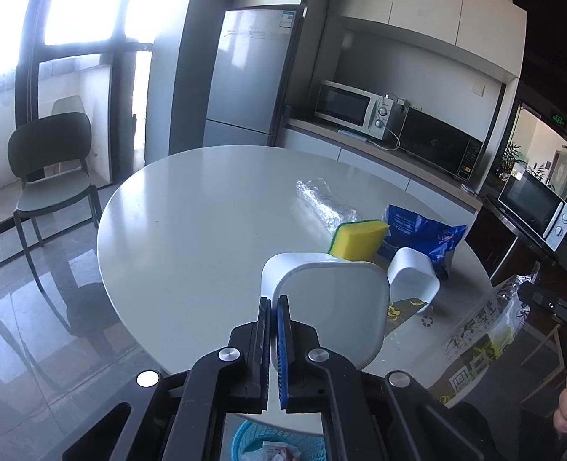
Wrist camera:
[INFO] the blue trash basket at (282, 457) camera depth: 0.51 meters.
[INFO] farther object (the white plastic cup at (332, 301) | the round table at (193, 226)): The round table.
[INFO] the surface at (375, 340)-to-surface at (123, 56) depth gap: 1.27 meters.
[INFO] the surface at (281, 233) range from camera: 0.37 meters.
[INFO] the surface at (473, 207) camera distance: 0.99 meters.
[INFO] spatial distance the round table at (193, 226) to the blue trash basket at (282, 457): 0.66 meters.
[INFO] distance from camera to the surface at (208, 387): 0.06 meters.
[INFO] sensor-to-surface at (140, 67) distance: 1.44 meters.
